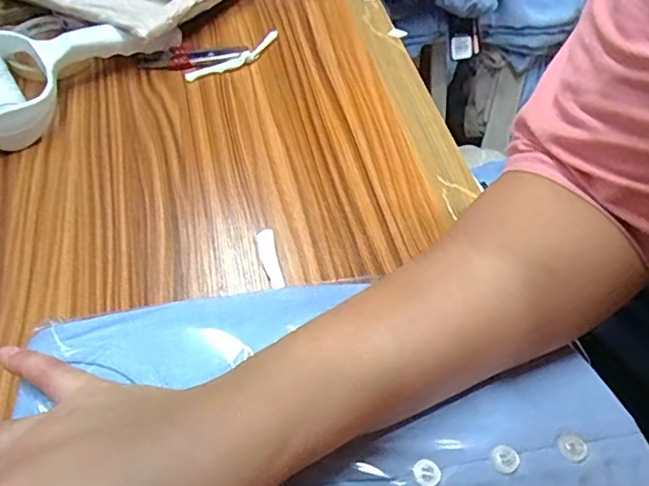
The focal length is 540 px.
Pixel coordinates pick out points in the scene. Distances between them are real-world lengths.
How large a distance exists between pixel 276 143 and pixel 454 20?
0.546 m

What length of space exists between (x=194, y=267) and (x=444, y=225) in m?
0.177

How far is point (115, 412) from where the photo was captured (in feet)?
0.622

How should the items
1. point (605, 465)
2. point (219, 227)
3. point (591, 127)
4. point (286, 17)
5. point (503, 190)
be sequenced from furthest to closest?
1. point (286, 17)
2. point (219, 227)
3. point (503, 190)
4. point (591, 127)
5. point (605, 465)

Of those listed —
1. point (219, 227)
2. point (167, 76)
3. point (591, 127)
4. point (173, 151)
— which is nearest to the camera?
point (591, 127)

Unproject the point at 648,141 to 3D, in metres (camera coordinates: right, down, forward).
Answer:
(0.130, -0.041, 0.224)

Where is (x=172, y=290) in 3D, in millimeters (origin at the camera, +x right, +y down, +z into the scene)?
(-101, 31, 353)

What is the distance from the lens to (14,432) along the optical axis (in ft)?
0.660

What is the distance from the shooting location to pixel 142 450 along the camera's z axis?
172 millimetres

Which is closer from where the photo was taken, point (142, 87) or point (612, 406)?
point (612, 406)

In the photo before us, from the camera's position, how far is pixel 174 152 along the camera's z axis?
0.436m

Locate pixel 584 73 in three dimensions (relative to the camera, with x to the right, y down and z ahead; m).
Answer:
(0.114, -0.074, 0.242)

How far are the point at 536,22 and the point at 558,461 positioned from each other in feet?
2.939

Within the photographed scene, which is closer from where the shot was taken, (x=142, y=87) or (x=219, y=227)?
(x=219, y=227)

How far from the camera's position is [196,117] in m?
0.459

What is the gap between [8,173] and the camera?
41.4 cm

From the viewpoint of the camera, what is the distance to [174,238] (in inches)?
14.99

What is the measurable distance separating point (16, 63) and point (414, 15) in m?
0.570

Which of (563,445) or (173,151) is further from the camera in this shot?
(173,151)

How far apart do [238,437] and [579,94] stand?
0.203m

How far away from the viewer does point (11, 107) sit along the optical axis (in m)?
0.398

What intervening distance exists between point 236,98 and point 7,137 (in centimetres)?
18.5

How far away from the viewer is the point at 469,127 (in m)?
1.147
